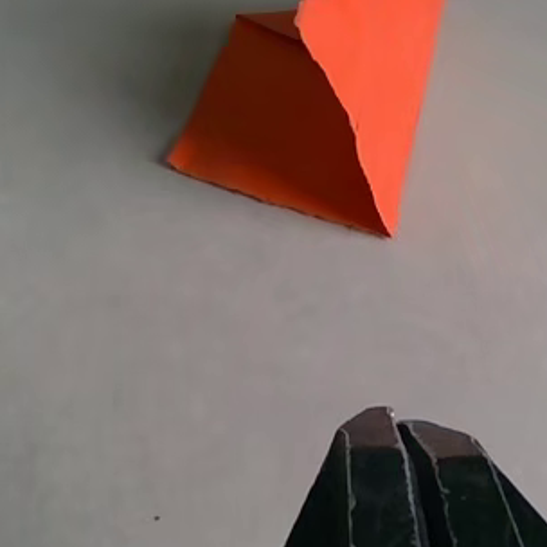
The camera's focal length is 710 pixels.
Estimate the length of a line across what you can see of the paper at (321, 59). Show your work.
Actual size ≈ 7.1 cm
Opposite edges: (231, 34), (423, 89)
Size in the image = √((423 − 231)² + (89 − 34)²) = 200 px
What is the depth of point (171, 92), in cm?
22.8
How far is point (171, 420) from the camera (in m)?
0.18
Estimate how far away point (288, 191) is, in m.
0.22
